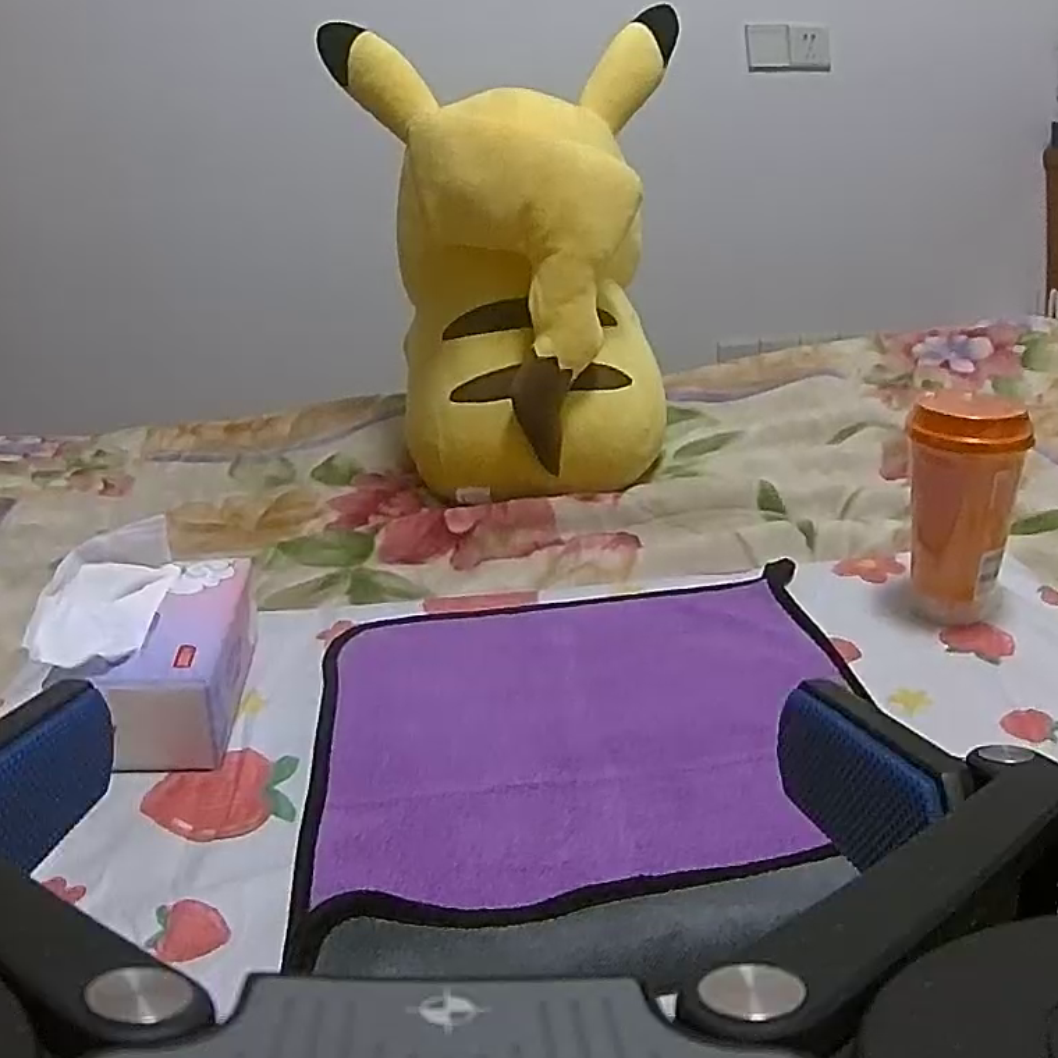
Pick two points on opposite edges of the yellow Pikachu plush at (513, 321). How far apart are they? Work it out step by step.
Physical size ≈ 35.2 cm
Edges: (501, 89), (523, 494)
Apparent size = √((523 - 501)² + (494 - 89)²) = 406 px
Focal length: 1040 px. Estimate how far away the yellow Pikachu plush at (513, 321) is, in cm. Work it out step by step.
Depth = focal length · physical size / apparent size = 1040 · 35.2 / 406 = 90.2 cm
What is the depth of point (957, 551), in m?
0.572
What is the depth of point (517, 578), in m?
0.748
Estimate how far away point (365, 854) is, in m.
0.433
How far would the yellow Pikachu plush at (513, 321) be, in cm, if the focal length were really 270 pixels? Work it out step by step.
Depth = focal length · physical size / apparent size = 270 · 35.2 / 406 = 23.4 cm
